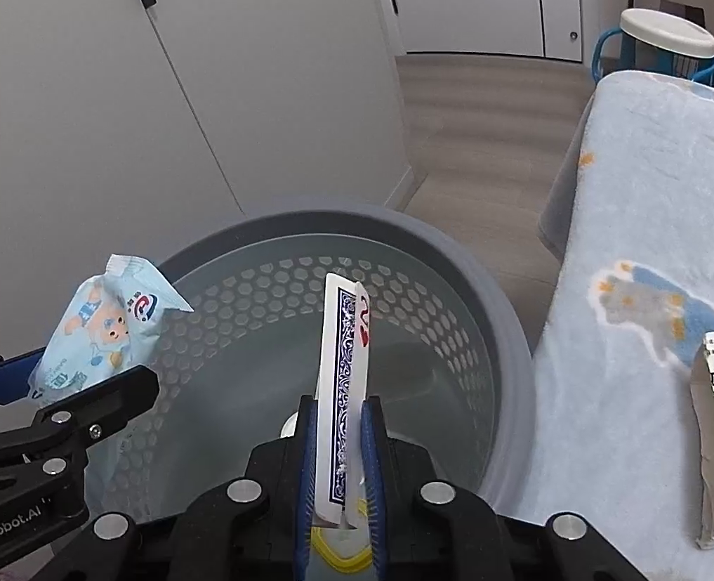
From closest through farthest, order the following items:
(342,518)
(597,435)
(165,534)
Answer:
(165,534)
(342,518)
(597,435)

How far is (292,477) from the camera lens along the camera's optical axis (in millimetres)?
83

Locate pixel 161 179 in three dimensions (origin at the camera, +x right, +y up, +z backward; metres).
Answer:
(-0.225, 0.130, -0.452)

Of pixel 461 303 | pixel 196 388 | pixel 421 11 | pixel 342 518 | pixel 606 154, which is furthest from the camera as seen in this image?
pixel 421 11

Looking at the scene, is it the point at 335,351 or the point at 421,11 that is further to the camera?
the point at 421,11

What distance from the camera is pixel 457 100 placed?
4.449ft

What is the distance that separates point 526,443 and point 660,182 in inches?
8.90

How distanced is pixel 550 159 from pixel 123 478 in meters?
1.149

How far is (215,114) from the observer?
0.494 meters

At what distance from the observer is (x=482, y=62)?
5.115 ft

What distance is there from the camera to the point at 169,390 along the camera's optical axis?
29.9 centimetres

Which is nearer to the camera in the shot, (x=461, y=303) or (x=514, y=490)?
(x=514, y=490)

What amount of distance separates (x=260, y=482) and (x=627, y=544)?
144mm

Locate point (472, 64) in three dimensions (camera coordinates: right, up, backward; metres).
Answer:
(0.482, 0.928, -1.556)

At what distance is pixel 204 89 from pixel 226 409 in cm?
37.8

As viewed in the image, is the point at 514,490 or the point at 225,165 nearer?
the point at 514,490

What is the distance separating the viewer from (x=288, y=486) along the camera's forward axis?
80 mm

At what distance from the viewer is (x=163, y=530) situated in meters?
0.067

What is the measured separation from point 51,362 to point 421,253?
0.193 metres

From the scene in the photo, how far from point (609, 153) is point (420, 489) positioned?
302 millimetres

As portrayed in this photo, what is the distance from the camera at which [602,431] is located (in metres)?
0.154

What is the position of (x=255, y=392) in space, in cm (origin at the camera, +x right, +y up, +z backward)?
(-8.7, -8.8, -36.0)

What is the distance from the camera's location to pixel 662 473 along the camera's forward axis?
13.3 cm
